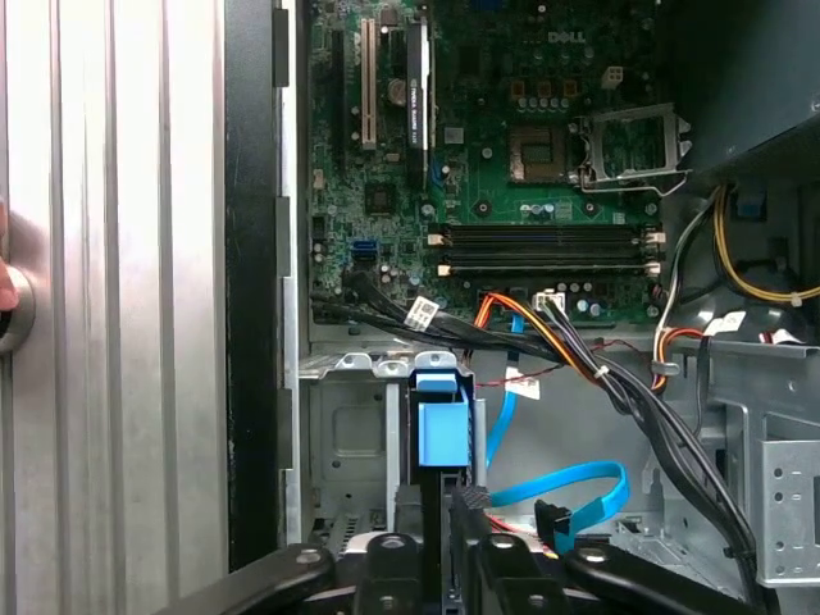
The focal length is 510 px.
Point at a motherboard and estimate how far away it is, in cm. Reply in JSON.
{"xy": [500, 146], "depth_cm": 35.6}
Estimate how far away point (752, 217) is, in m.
0.365
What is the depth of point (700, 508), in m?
0.248
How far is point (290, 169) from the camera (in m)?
0.203
